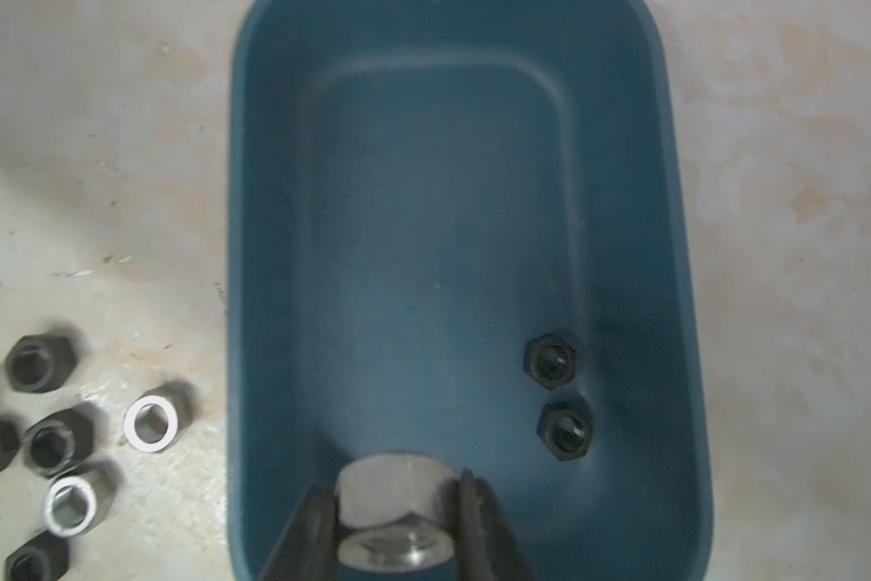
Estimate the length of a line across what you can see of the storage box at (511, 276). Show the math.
Physical size ≈ 16.3 cm
Endpoints: (228, 276), (690, 276)
Size in the image = 690 - 228 = 462 px
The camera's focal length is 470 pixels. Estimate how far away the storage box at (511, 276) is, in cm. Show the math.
Distance = focal length · physical size / size in the image = 470 · 16.3 / 462 = 16.6 cm
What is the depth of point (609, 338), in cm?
21.2
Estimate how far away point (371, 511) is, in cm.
8.4
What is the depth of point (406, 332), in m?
0.23
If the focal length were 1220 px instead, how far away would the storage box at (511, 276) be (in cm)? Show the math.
Distance = focal length · physical size / size in the image = 1220 · 16.3 / 462 = 43.0 cm
